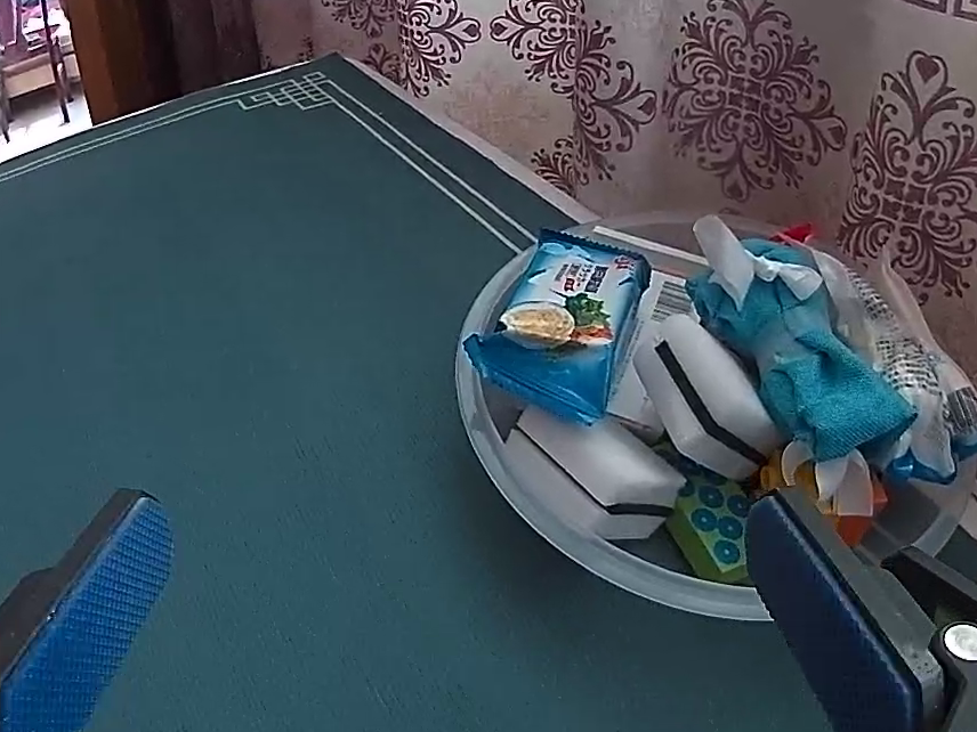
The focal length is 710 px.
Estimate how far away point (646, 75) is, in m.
0.366
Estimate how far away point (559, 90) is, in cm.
56.0
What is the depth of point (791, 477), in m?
0.212
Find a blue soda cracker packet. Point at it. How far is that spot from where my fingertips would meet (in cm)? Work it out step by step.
Where the fingertips would meet: at (462, 474), depth ≈ 13.1 cm
Blue soda cracker packet: at (556, 350), depth ≈ 24.6 cm
Ahead = object depth - fingertip depth = 24.6 - 13.1 = 11.5 cm
Right of the fingertips ≈ 3.3 cm
Down from the fingertips ≈ -1.4 cm
Total distance = √(ahead² + right² + down²) = √(11.5² + 3.3² + (-1.4)²) = 12.0 cm
